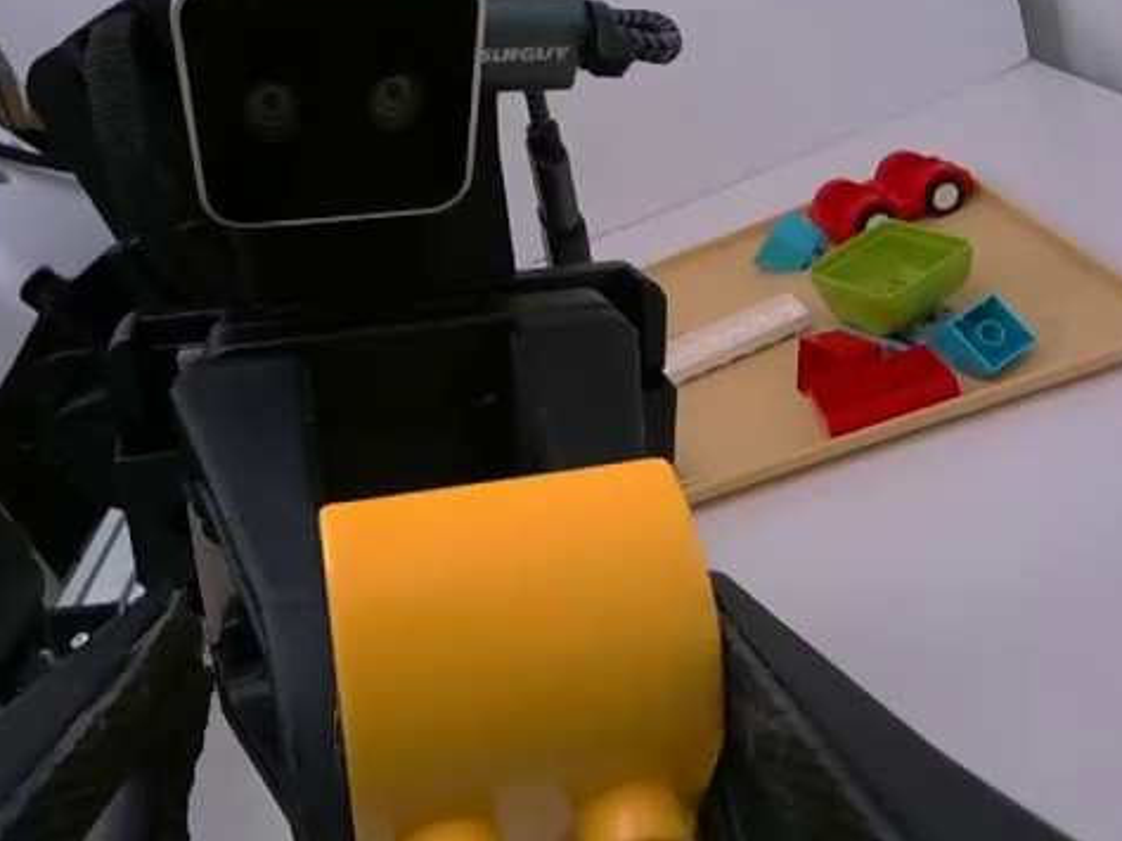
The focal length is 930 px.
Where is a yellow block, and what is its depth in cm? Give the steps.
Pixel: (524, 624)
Edges: (340, 687), (718, 645)
Apparent size = √((718 − 340)² + (687 − 645)²) = 380 px
True size ≈ 3.0 cm
Distance = focal length × true size ÷ apparent size = 930 × 3.0 ÷ 380 = 7.3 cm
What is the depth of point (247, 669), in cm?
14.7
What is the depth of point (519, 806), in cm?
7.3
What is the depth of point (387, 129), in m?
0.130
